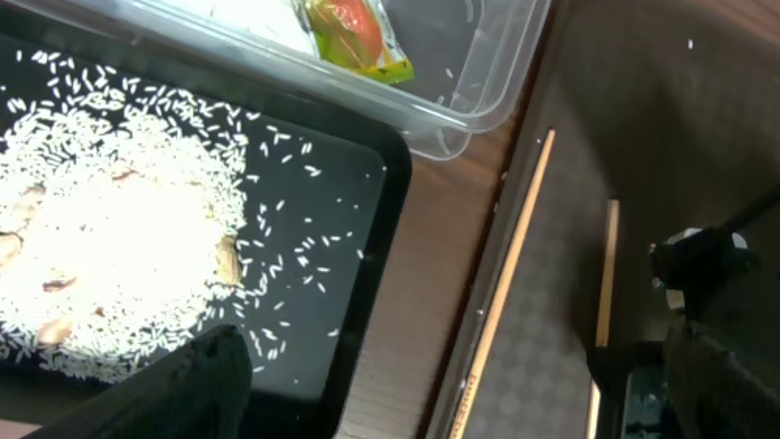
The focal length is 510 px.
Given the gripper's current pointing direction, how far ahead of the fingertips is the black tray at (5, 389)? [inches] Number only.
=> 4.4
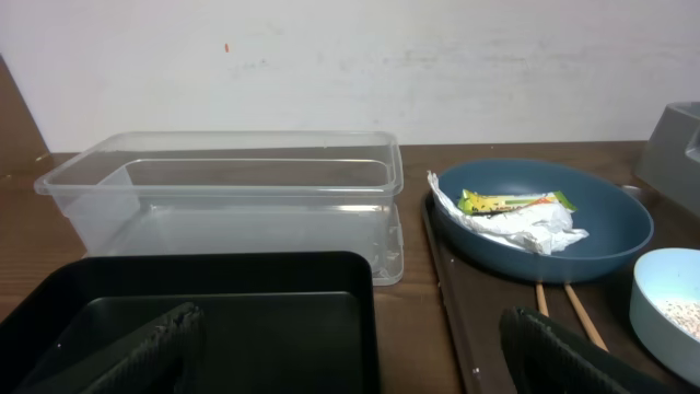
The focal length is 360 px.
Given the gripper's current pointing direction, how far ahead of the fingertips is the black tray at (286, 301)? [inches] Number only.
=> 6.8
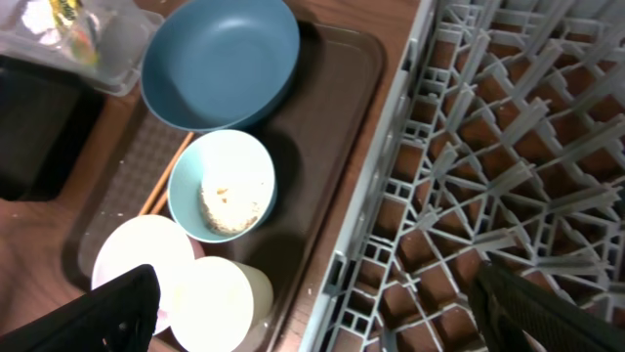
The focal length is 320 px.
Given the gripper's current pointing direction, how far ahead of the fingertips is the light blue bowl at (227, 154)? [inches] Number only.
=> 10.4
